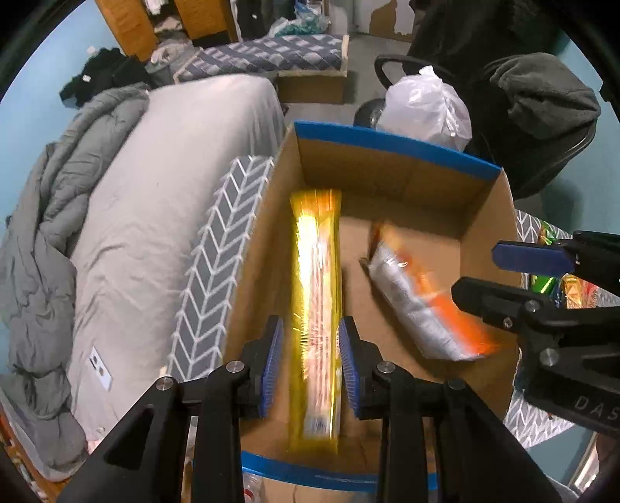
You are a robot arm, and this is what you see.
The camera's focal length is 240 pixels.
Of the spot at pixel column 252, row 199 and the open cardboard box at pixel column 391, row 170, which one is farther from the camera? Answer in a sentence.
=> Comparing the spot at pixel column 252, row 199 and the open cardboard box at pixel column 391, row 170, the more distant object is the spot at pixel column 252, row 199.
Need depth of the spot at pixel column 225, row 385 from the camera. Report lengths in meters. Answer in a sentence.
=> The z-distance from the camera to the spot at pixel column 225, row 385 is 0.069 m.
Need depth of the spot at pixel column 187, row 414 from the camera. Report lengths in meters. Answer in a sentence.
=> The spot at pixel column 187, row 414 is at a depth of 0.064 m.
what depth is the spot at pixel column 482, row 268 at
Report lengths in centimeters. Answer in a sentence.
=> The depth of the spot at pixel column 482, row 268 is 19.9 cm.
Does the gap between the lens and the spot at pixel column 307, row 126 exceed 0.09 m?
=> Yes
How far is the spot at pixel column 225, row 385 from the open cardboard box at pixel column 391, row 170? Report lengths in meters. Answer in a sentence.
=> The direct distance between the spot at pixel column 225, row 385 and the open cardboard box at pixel column 391, row 170 works out to 0.245 m.
